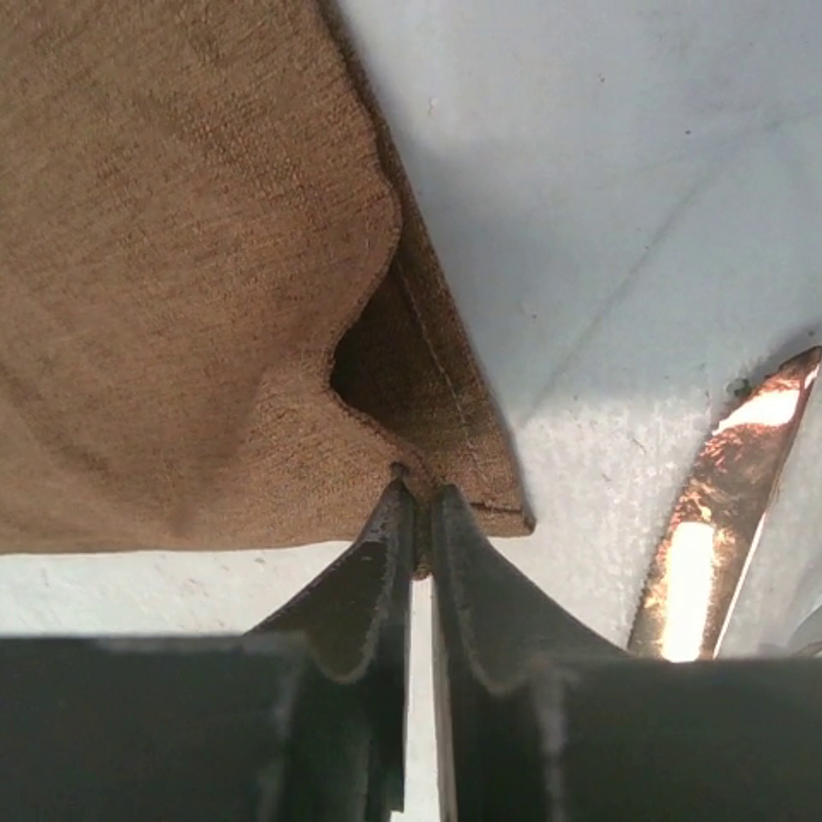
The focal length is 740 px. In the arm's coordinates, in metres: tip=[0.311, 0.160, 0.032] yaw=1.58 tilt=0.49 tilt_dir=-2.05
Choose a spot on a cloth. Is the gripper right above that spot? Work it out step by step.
Cloth: pixel (84, 334)
Where the gripper would land: (459, 441)
Error right in the image ~ -0.108 m
Error up in the image ~ -0.001 m
Image right, in the arm's axes = (cos(yaw), sin(yaw)) = (cos(1.58), sin(1.58)) = (-0.009, 1.000)
Image up, in the arm's axes = (-sin(yaw), cos(yaw)) = (-1.000, -0.009)
Move = error right * image right + error up * image up = -0.108 * (-0.009, 1.000) + (-0.001) * (-1.000, -0.009) = (0.002, -0.108) m
Target = tip + move = (0.311, 0.160) + (0.002, -0.108) = (0.313, 0.052) m
Length of the move = sqrt(0.002**2 + (-0.108)**2) = 0.108 m
Lined up (within 0.02 m)? 0.108 >= 0.02, so no
